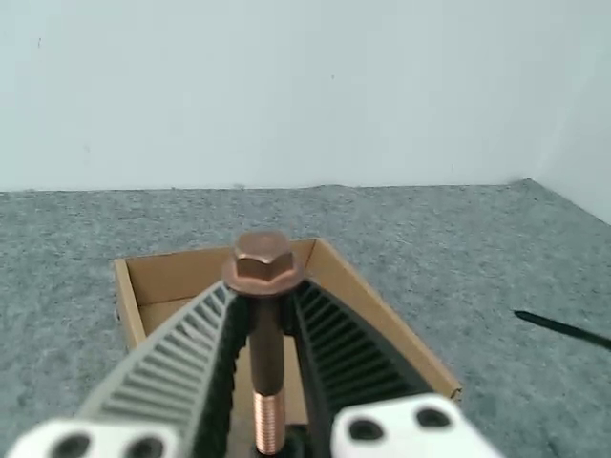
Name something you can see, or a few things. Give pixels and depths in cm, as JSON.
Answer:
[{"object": "copper bolt", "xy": [262, 269], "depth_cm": 10.7}, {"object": "box", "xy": [143, 284], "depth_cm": 26.8}]

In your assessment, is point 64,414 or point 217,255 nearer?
point 64,414

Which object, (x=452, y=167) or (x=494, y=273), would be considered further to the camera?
(x=452, y=167)

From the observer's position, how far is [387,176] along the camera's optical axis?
0.532m

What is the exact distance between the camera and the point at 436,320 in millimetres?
307

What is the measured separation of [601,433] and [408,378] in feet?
0.805

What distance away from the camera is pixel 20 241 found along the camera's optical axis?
0.297 metres

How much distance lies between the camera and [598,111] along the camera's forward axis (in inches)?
21.92

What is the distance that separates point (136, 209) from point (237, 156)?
0.123 m

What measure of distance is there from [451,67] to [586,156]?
24.7 centimetres

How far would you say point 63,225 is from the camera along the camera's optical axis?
32.0cm

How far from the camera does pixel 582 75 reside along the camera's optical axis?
1.836ft

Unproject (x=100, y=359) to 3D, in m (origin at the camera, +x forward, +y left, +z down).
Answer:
(0.233, 0.110, 0.068)

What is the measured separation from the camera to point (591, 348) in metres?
0.311

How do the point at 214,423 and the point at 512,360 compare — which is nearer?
the point at 214,423

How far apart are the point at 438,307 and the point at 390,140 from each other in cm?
24.5

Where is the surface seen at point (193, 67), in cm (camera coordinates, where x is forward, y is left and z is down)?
(37.2, 9.5, -14.3)

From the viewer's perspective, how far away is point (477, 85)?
0.501m
